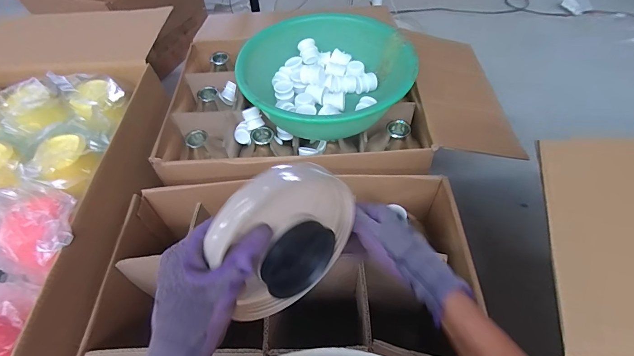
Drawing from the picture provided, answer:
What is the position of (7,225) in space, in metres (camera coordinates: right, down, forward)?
(-0.479, 0.073, 0.511)

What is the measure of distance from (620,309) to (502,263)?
0.839 ft

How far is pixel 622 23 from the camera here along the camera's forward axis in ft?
5.11

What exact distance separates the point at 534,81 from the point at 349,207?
1.95 metres

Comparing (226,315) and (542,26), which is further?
(542,26)

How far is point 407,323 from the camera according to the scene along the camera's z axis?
76.1cm

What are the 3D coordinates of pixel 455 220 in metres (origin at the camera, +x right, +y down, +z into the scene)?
(0.232, 0.072, 0.589)

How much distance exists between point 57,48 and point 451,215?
1091 millimetres

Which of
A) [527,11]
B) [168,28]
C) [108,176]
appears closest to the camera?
[108,176]

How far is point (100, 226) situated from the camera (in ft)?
1.91

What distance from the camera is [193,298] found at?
9.43 inches

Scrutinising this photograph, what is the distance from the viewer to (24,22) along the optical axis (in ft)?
2.86

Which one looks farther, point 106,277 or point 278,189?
point 106,277

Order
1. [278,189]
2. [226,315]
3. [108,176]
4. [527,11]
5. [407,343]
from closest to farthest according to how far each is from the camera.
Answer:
[226,315] < [278,189] < [108,176] < [407,343] < [527,11]

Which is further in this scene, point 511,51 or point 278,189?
point 511,51

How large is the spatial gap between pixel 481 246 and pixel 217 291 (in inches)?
33.74

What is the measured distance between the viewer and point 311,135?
731 millimetres

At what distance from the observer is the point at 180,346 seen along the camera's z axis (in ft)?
0.77

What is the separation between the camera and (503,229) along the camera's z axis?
0.90m

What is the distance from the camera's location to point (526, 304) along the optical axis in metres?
0.82

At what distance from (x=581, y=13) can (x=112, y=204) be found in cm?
208.1

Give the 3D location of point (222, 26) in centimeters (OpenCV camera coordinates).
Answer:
(-29.4, -46.9, 106.8)

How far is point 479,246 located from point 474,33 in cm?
140.9
